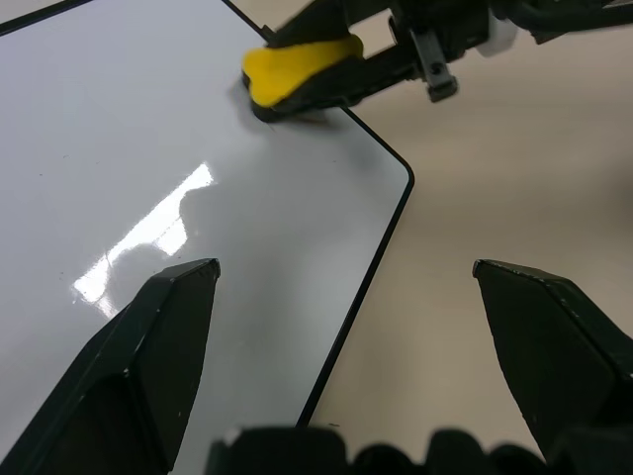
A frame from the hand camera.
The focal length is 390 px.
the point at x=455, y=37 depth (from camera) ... 168 millimetres
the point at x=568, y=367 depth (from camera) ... 67 millimetres
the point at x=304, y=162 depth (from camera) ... 208 millimetres
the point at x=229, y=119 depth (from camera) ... 198 millimetres
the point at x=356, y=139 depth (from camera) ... 234 millimetres
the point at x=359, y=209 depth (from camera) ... 213 millimetres
